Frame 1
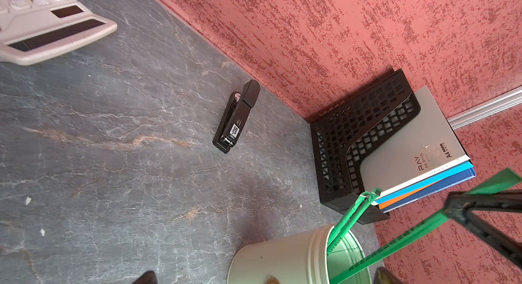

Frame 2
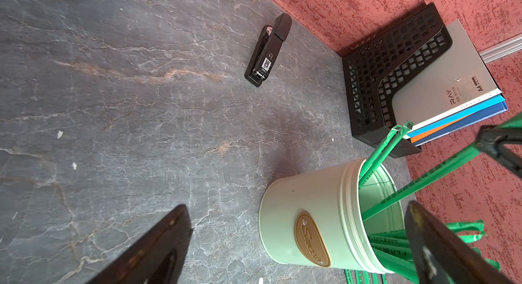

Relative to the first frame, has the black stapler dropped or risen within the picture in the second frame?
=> risen
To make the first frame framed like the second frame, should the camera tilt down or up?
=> down
